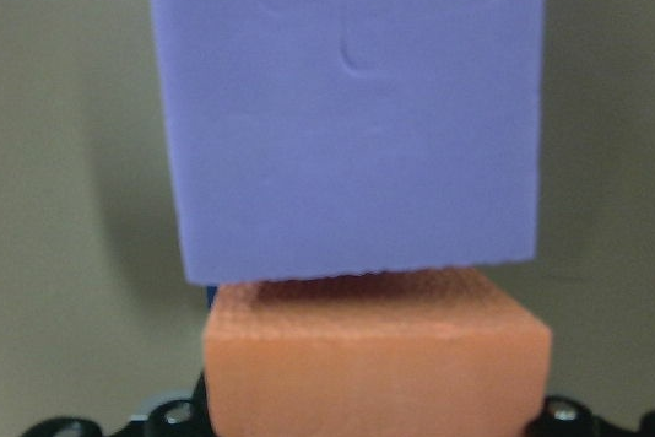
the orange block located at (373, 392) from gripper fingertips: 6.1 centimetres.
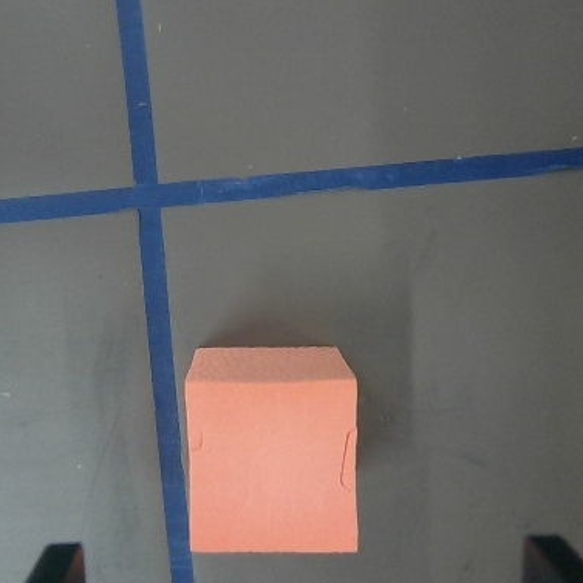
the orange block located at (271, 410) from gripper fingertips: 8.8 centimetres.
